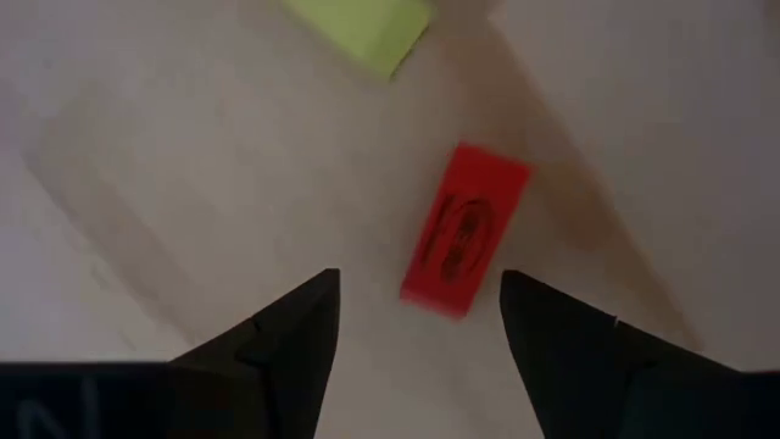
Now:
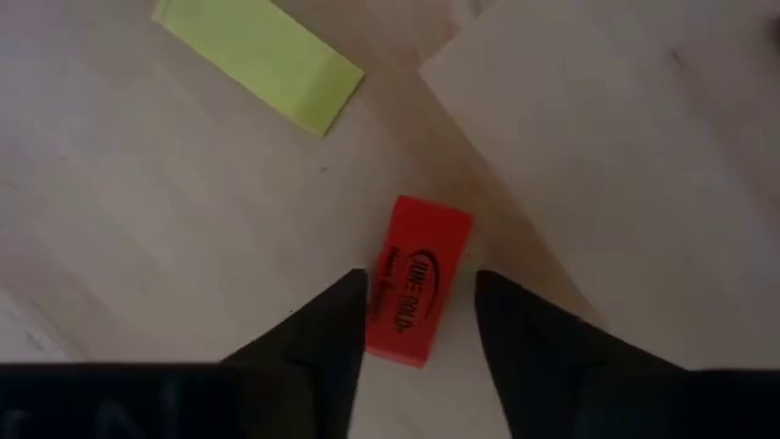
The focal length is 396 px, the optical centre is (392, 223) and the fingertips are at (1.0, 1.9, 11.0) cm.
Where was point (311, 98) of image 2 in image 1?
[381, 40]
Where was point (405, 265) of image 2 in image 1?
[458, 213]
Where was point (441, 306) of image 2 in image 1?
[490, 258]
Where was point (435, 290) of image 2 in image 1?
[485, 241]
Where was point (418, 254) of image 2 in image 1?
[472, 203]
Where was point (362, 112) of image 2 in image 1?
[431, 58]
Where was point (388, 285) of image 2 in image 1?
[439, 232]
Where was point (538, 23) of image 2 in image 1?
out of view
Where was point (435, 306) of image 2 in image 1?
[484, 257]
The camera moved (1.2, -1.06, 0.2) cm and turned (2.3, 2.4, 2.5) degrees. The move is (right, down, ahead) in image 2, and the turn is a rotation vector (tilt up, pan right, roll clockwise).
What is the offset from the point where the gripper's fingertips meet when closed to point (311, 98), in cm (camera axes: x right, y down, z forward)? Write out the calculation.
Match in image 1: (381, 40)
Lens distortion: small
Without the rotation = (381, 40) rotated by (-2.3, -2.4, -2.5) degrees = (357, 60)
Shift in x = 357 − 311 = 46 px
Pixels from centre = 357 − 392 = -35 px
Depth = (focal length × move right − pixels from centre × move ahead) / shift = (396 × 1.2 − (-35) × 0.2) / 46 = (475.2 − (-7)) / 46 = 482.2 / 46 = 10.5 cm
Right of the camera = (x − centre x) × depth / focal length = (311 − 392) × 10.5 / 396 = -2.1 cm
Down from the camera = (y − centre y) × depth / focal length = (98 − 223) × 10.5 / 396 = -3.3 cm
From the fingertips = (right, down, depth) − fingertips = (-2.1, -3.3, 10.5) − (1.0, 1.9, 11.0) = (-3.1, -5.2, -0.5) cm
Would the fingertips close on that exact spot? no
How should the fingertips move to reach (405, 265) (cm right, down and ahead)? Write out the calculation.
Match in image 1: (458, 213)
Lens distortion: small
Without the rotation = (458, 213) rotated by (-2.3, -2.4, -2.5) degrees = (441, 226)
Shift in y = 226 − 265 = -39 px
Pixels from centre = 226 − 223 = 3 px
Depth = (focal length × move down − pixels from centre × move ahead) / shift = (396 × (-1.06) − 3 × 0.2) / (-39) = (-419.76 − 0.6) / (-39) = -420.36 / (-39) = 10.8 cm
Right of the camera = (x − centre x) × depth / focal length = (405 − 392) × 10.8 / 396 = 0.4 cm
Down from the camera = (y − centre y) × depth / focal length = (265 − 223) × 10.8 / 396 = 1.1 cm
From the fingertips = (right, down, depth) − fingertips = (0.4, 1.1, 10.8) − (1.0, 1.9, 11.0) = (-0.6, -0.8, -0.2) cm
Would the fingertips close on that exact spot? yes
